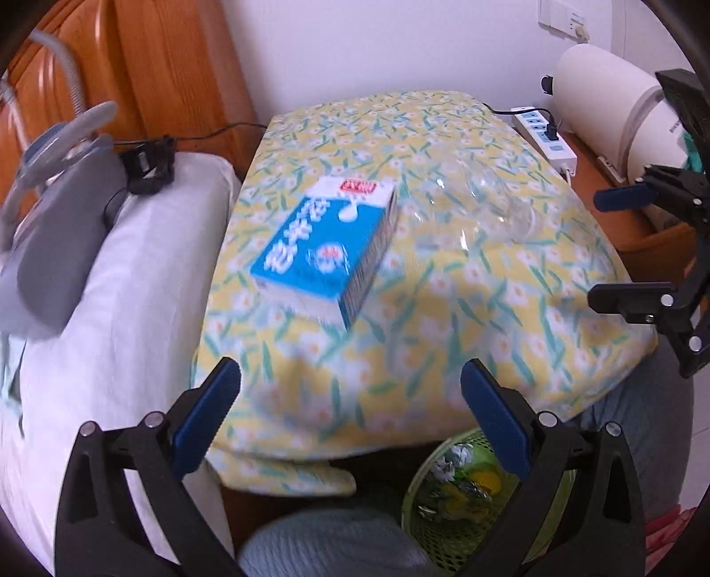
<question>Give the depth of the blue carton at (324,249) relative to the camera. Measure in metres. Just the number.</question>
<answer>0.158</answer>
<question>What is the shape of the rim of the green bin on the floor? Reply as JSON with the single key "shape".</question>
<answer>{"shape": "round"}</answer>
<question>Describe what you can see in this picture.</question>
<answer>A blue and white carton and a clear plastic bottle lie on a yellow floral cloth beside a bed, with a green bin below and black gripper fingers at the edges of the view.</answer>
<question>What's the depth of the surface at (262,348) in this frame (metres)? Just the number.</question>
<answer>0.172</answer>
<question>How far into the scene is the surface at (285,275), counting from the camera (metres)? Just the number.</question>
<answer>0.151</answer>
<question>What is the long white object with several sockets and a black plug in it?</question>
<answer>It is a power strip.</answer>
